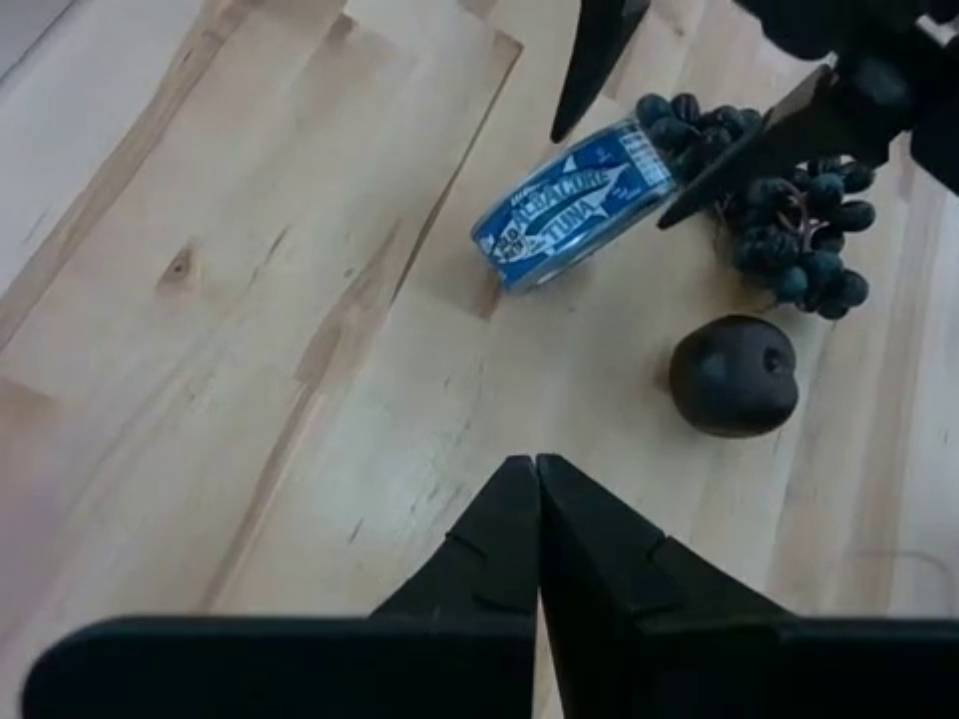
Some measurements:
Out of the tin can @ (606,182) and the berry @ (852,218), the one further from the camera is the berry.
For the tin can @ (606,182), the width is 3.6 centimetres.
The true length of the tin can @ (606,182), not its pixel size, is 7.7 centimetres.
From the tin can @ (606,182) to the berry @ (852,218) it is 17.4 centimetres.
